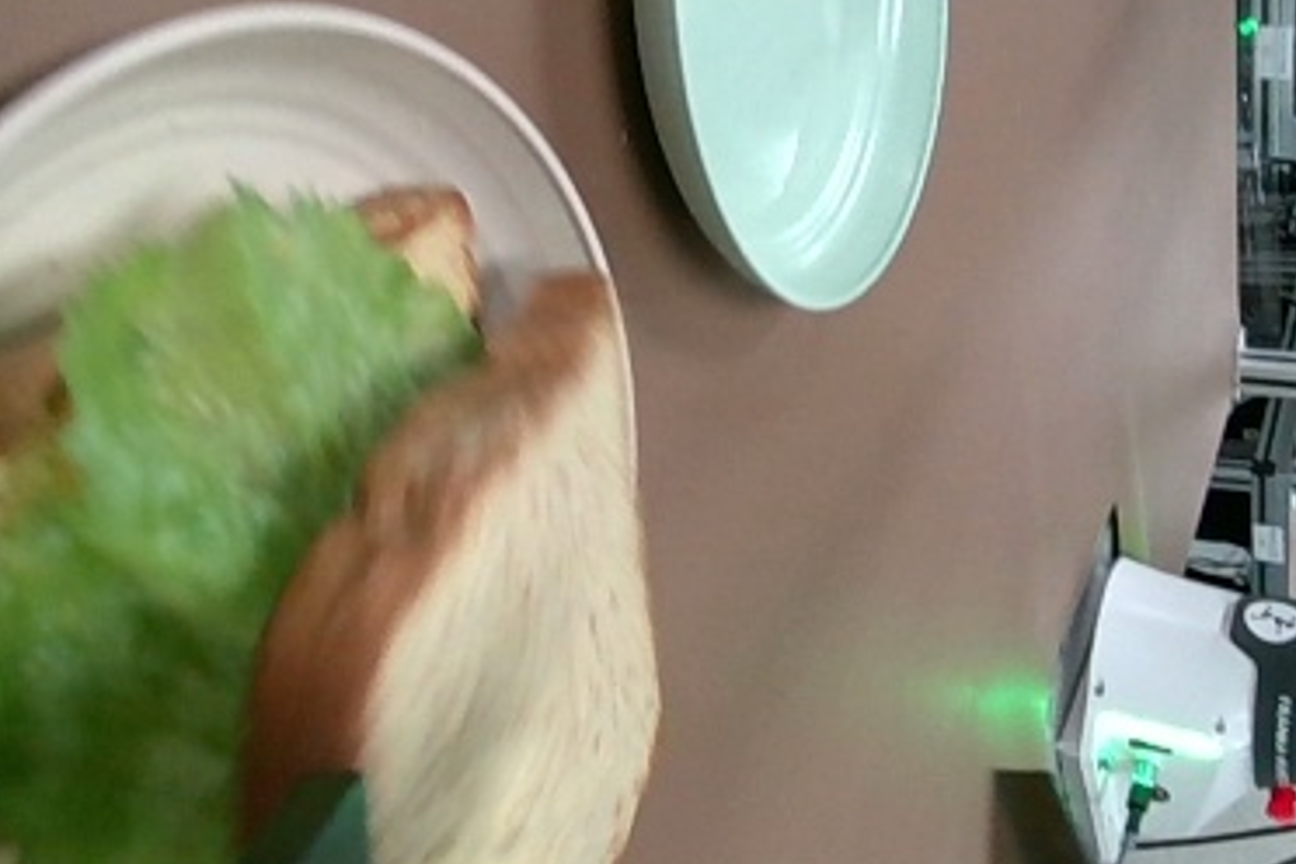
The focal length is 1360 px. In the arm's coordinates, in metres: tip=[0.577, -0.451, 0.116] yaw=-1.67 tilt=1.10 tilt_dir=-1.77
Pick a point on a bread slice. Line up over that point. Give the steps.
Bread slice: pixel (458, 646)
Going straight down, the gripper lands at: (424, 750)
Gap right in the image: about 0.009 m
Gap up in the image: about 0.012 m
Image right, in the arm's axes = (cos(yaw), sin(yaw)) = (cos(-1.67), sin(-1.67)) = (-0.099, -0.995)
Image up, in the arm's axes = (-sin(yaw), cos(yaw)) = (0.995, -0.099)
Move = gap right * image right + gap up * image up = 0.009 * (-0.099, -0.995) + 0.012 * (0.995, -0.099) = (0.011, -0.010) m
New position = tip + move = (0.577, -0.451) + (0.011, -0.010) = (0.588, -0.461) m
Length of the move = sqrt(0.011^2 + (-0.010)^2) = 0.015 m
Lined up already (within 0.02 m)? 0.015 < 0.02, so yes
